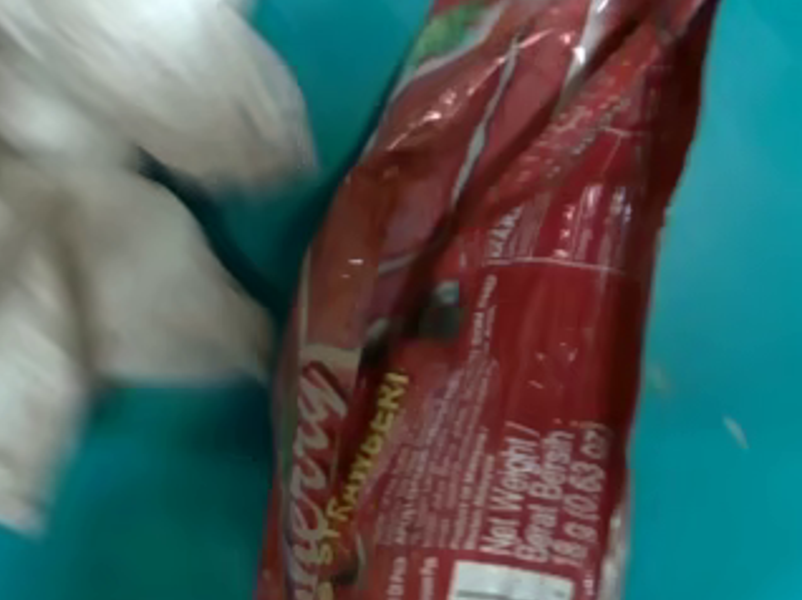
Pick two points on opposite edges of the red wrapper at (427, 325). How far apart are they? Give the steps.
Physical span ≈ 4.6 cm
Edges: (296, 303), (639, 362)
Span in the image = √((639 − 296)² + (362 − 303)²) = 348 px
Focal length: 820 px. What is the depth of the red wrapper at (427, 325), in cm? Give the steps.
Distance = focal length × physical span / span in the image = 820 × 4.6 / 348 = 10.8 cm
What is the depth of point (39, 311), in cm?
9.6
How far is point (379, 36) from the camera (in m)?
0.123
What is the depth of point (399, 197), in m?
0.107
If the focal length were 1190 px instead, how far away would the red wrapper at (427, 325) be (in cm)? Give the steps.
Distance = focal length × physical span / span in the image = 1190 × 4.6 / 348 = 15.7 cm
